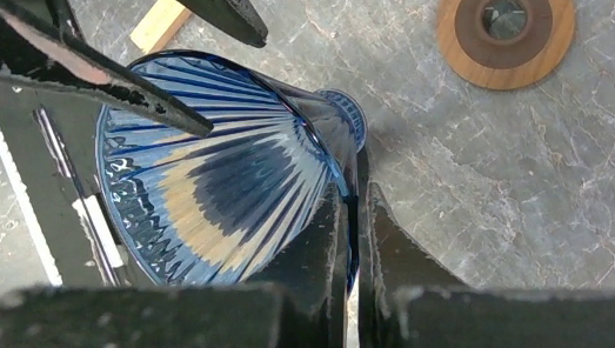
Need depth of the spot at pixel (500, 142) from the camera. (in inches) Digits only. 14.6
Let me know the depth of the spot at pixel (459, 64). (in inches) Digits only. 14.4
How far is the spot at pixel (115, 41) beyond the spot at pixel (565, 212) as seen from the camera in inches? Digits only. 4.6
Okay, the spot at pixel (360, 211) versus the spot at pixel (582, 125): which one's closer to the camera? spot at pixel (360, 211)
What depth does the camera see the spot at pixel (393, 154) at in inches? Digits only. 15.7
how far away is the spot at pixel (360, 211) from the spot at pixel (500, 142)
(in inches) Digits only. 11.2
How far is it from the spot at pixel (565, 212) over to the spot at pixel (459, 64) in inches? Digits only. 5.3
